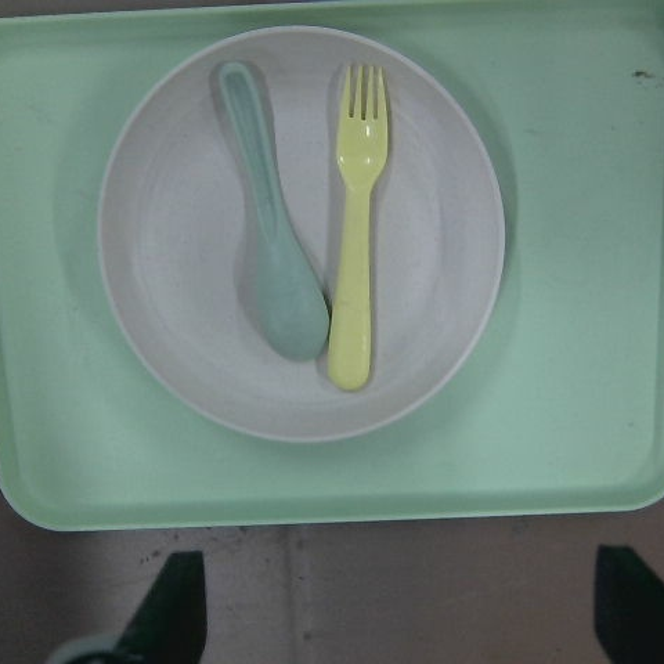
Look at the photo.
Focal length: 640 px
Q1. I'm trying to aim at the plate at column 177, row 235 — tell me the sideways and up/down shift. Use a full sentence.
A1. Aligning the claw with the plate in the gripper's own frame takes 102mm left and 90mm up.

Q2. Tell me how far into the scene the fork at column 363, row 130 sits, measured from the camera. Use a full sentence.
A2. The fork lies at roughly 315mm from the camera.

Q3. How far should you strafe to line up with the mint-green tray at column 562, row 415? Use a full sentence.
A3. The arm's lateral step to align the jaws with the mint-green tray is 103mm right.

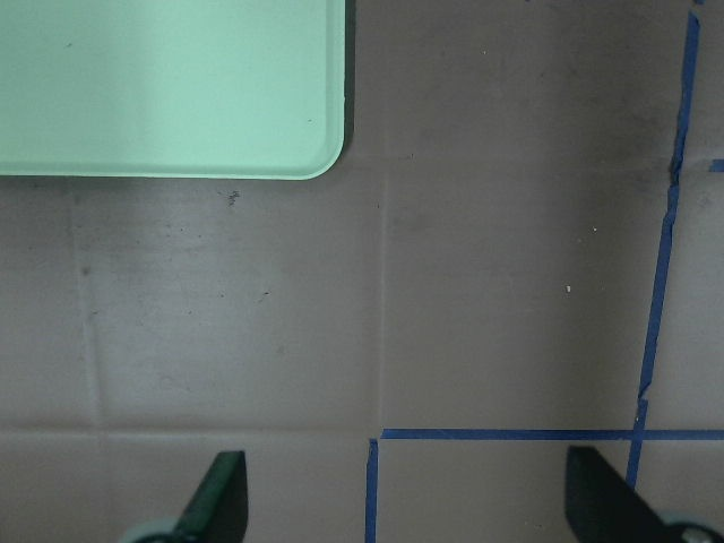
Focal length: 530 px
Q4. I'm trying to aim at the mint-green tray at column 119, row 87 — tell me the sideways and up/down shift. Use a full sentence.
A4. Aligning the claw with the mint-green tray in the gripper's own frame takes 199mm left and 172mm up.

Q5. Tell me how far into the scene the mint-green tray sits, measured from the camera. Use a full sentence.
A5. The mint-green tray lies at roughly 396mm from the camera.

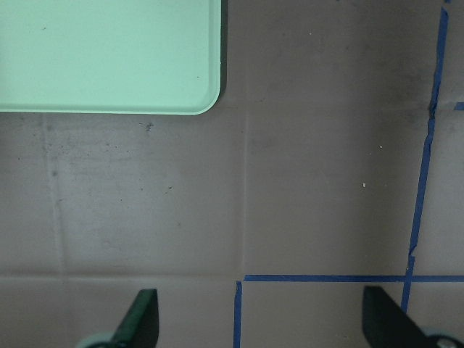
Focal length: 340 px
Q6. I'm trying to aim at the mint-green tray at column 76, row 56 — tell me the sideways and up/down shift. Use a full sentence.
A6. Aligning the claw with the mint-green tray in the gripper's own frame takes 199mm left and 172mm up.

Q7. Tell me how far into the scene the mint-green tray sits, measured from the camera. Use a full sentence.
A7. The mint-green tray lies at roughly 395mm from the camera.

